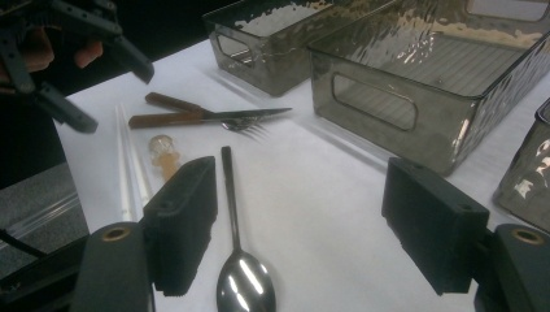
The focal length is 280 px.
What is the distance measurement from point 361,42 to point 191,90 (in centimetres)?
23.4

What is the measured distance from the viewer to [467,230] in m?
0.064

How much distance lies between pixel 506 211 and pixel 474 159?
0.052 meters

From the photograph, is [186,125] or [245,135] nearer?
[245,135]

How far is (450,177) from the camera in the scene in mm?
226

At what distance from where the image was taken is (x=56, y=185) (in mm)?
1257

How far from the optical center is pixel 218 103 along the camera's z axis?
36.5cm

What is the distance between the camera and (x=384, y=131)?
0.806 ft

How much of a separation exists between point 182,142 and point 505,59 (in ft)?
1.286

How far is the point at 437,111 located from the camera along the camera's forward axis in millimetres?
195

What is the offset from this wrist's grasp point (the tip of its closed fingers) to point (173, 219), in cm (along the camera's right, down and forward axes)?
(-3.3, 0.9, -4.5)

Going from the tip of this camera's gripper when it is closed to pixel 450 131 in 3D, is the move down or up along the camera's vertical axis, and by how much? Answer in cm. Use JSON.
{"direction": "up", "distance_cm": 2.4}

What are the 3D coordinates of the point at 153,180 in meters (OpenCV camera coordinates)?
(-0.120, 0.024, 0.279)

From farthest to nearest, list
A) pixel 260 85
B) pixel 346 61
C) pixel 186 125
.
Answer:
pixel 260 85 → pixel 186 125 → pixel 346 61

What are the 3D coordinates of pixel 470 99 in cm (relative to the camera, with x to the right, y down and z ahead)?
(12.3, -3.6, 17.7)

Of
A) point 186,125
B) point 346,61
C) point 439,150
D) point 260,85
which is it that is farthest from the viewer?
point 260,85

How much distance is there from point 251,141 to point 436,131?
0.171 metres

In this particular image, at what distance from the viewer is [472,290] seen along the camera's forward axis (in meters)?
0.165

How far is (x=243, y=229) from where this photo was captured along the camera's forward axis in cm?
22.2

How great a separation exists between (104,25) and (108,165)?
145 millimetres

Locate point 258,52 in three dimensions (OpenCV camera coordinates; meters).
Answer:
(-0.018, -0.118, 0.322)

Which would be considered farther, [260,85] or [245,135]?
[260,85]

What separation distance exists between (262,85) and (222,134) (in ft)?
0.296

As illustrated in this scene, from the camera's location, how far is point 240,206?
0.239 metres

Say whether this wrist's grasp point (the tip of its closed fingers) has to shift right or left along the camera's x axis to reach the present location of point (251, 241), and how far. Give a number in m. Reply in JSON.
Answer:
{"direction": "left", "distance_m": 0.027}

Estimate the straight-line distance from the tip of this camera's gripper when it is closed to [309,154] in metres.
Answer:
0.161

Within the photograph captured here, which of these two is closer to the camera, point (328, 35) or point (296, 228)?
point (296, 228)
